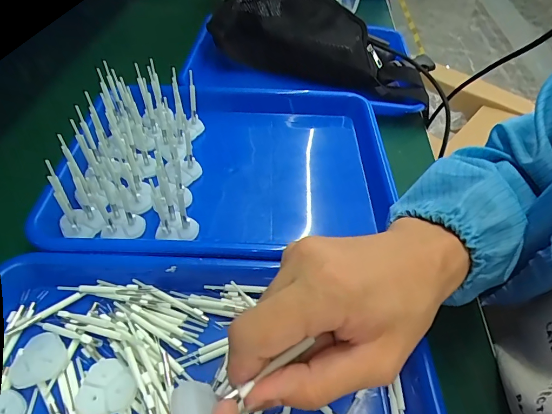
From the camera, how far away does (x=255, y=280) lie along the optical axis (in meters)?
0.310

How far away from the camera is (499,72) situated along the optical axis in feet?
6.693

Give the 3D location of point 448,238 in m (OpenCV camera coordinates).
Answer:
(0.104, 0.019, 0.224)

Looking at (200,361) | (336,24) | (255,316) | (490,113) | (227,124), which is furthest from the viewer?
(490,113)

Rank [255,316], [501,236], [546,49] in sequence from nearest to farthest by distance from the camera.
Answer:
[255,316] < [501,236] < [546,49]

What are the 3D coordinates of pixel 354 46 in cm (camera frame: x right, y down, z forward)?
(10.8, -22.2, 51.3)

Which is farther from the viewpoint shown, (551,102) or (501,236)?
(551,102)

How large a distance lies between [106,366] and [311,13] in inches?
20.20

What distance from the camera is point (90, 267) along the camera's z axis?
1.011 ft

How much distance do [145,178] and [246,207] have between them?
0.111 m

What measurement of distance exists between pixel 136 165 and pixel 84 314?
17.0cm

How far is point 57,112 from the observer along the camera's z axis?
746 mm

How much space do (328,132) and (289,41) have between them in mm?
166

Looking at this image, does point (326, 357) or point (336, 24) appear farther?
point (336, 24)

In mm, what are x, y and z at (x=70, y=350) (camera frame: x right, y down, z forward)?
(-149, 104, 268)

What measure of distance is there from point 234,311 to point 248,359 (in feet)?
0.457

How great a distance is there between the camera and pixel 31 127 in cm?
79.0

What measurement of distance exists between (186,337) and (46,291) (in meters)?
0.125

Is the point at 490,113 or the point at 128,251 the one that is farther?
the point at 490,113

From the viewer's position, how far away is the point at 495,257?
223 mm

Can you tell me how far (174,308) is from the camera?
0.984 ft

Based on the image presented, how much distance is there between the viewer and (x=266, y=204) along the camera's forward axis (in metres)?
0.379

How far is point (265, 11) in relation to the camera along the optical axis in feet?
2.055
